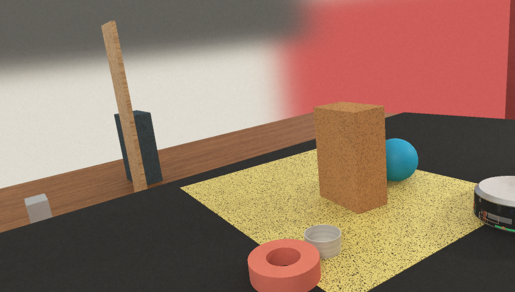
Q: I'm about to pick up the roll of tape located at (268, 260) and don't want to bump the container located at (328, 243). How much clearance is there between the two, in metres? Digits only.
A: 0.005
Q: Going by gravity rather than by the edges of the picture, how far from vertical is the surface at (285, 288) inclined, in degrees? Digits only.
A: 0
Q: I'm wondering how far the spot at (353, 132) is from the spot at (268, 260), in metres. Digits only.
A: 0.175
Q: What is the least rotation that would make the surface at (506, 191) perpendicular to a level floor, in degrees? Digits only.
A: 90
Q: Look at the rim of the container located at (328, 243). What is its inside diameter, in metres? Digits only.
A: 0.035
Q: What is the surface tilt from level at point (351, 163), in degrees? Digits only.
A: 90
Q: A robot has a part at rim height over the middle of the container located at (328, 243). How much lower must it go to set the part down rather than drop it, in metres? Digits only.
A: 0.015
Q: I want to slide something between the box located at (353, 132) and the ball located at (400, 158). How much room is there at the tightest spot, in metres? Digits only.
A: 0.040
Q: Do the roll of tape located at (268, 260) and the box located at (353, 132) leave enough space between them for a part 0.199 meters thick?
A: nope
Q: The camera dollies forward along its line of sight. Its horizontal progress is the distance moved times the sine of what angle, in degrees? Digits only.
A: 76
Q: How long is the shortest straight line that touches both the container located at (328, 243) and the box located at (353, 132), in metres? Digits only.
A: 0.071
